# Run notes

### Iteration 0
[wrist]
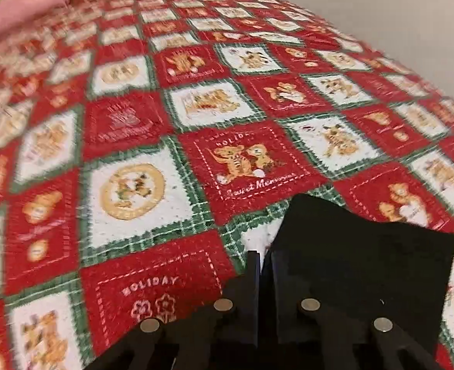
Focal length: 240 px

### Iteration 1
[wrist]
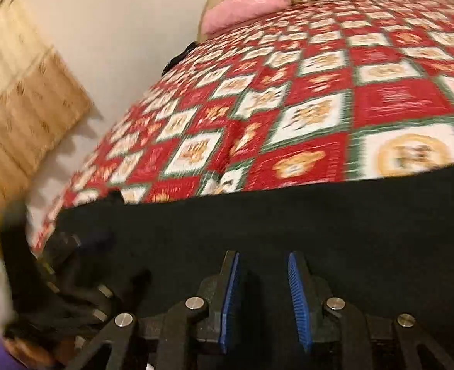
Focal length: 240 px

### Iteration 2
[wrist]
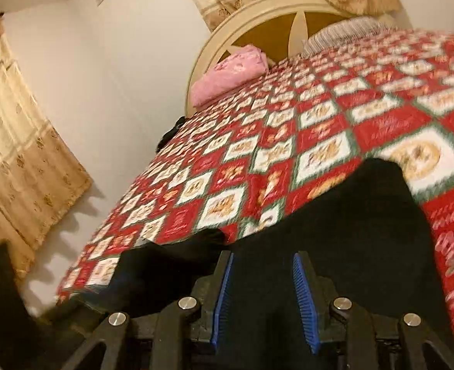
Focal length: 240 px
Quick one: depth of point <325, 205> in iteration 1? Approximately 14.3 cm.
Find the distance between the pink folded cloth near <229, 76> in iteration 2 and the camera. The depth is 145.5 cm.
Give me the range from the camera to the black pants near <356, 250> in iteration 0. The camera is 13.1 cm from the black pants near <356, 250> in iteration 0.
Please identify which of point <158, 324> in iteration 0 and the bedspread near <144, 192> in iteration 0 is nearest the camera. Point <158, 324> in iteration 0.
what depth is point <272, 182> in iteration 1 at Roughly 20.2 cm from the viewpoint.
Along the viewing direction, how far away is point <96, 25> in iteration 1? Point <96, 25> in iteration 1 sits about 145.3 cm away.
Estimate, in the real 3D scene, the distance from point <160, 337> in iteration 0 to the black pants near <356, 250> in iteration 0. That's roughly 12.5 cm.
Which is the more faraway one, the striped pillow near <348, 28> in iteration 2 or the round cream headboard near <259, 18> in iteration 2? I'd go with the round cream headboard.
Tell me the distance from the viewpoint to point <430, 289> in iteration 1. Around 7.3 cm.
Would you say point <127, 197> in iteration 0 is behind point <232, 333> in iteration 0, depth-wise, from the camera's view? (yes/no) Yes.
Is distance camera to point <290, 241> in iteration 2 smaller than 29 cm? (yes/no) Yes.
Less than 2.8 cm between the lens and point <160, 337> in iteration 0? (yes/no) No.
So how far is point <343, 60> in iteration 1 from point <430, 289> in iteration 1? Close to 38.2 cm.
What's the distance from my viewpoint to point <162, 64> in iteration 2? I'd say 194.0 cm.
